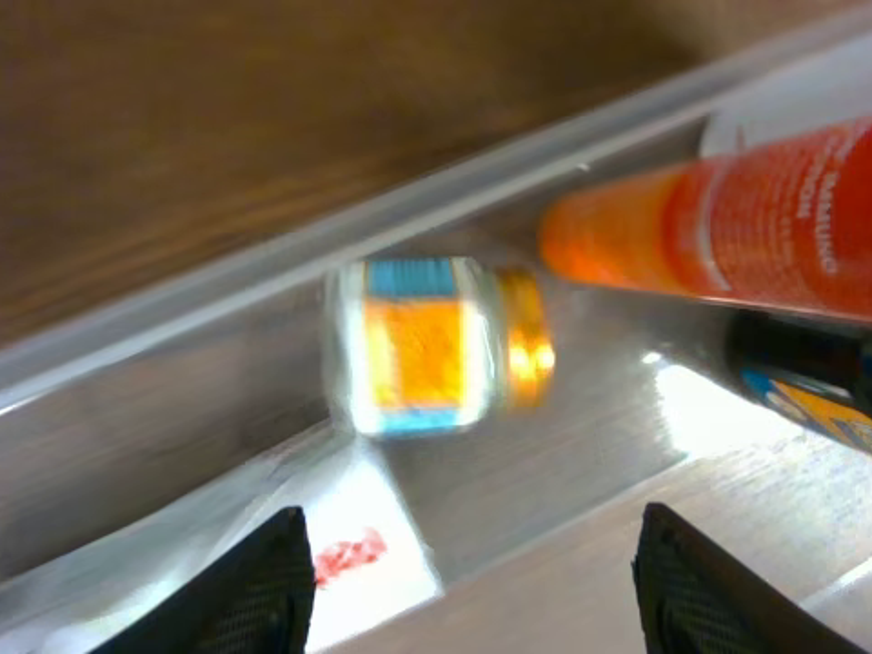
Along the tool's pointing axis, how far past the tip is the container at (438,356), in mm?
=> Approx. 48mm.
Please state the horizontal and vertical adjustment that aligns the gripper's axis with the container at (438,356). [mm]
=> 9mm to the left, 7mm up.
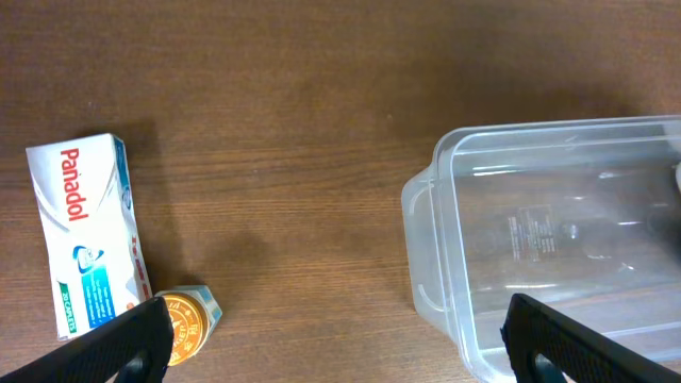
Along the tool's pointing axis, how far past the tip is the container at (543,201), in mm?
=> Approx. 193mm.
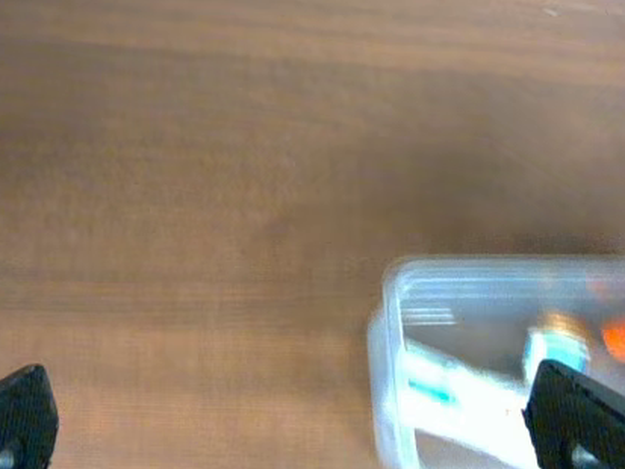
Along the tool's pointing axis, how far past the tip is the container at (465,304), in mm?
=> Approx. 251mm.
